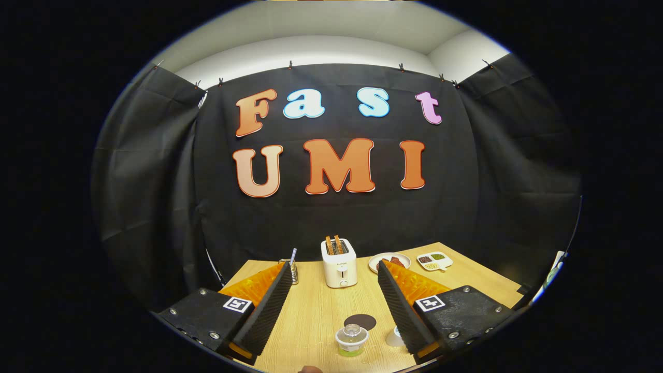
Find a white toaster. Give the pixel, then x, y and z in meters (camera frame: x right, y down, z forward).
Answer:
[339,264], at (0.011, 0.261, 0.499)

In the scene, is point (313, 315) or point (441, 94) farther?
point (441, 94)

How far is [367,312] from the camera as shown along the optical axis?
37.7 centimetres

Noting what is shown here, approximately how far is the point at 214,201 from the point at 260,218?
0.30m

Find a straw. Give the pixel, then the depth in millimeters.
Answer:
[293, 255], 603 millimeters

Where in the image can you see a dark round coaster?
[360, 321]

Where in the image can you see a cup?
[395,338]

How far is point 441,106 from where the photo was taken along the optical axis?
834 millimetres

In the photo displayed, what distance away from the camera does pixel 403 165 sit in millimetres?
818

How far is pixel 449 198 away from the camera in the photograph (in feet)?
2.81

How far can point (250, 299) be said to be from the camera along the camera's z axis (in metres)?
0.08

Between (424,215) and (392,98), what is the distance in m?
0.79

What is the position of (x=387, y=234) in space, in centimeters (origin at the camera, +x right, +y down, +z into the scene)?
(26.8, 24.4, 82.7)

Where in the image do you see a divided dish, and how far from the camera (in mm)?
[434,260], 598 mm

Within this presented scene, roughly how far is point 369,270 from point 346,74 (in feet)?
3.93

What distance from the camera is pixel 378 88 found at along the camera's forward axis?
793 millimetres

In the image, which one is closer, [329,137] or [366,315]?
[366,315]

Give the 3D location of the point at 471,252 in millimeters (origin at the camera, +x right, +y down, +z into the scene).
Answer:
(1010, 502, 884)

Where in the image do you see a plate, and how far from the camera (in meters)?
[374,262], 0.663 meters

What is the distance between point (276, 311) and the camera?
8.6cm

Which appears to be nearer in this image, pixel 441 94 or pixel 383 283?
pixel 383 283

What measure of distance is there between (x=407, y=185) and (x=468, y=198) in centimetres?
51.1

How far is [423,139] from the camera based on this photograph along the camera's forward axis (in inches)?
32.55
